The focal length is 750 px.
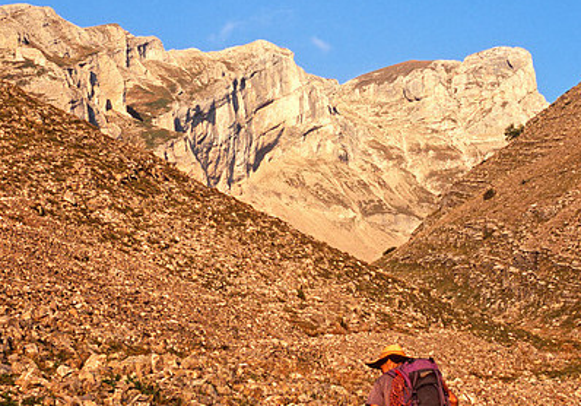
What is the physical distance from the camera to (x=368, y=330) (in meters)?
23.9

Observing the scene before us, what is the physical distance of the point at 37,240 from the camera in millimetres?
22126

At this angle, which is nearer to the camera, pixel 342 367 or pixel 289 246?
pixel 342 367

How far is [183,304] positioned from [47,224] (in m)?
6.69

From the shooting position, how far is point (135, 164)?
1235 inches

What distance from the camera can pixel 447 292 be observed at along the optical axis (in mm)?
50197

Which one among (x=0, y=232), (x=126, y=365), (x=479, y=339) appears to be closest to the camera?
(x=126, y=365)

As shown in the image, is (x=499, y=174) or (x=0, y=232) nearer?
(x=0, y=232)

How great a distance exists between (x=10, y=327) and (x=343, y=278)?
50.1 feet

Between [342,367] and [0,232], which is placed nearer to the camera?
[342,367]

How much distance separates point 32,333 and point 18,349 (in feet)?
3.22

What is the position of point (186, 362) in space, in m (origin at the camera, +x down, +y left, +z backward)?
(3.40, 2.22, -15.76)

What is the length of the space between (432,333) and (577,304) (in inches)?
895

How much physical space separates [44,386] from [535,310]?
3811 centimetres

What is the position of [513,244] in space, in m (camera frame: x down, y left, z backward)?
(2.96, -15.62, -54.73)

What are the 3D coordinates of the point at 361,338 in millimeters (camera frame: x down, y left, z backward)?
(3947, -2038, -22151)

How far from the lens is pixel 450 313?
93.6ft

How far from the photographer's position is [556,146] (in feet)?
235

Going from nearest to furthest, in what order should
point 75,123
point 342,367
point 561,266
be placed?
point 342,367 < point 75,123 < point 561,266

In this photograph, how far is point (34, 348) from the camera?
14356 mm

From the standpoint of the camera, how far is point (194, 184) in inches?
1290

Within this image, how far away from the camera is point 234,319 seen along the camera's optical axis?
20900 mm

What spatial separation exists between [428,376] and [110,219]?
18.4 meters
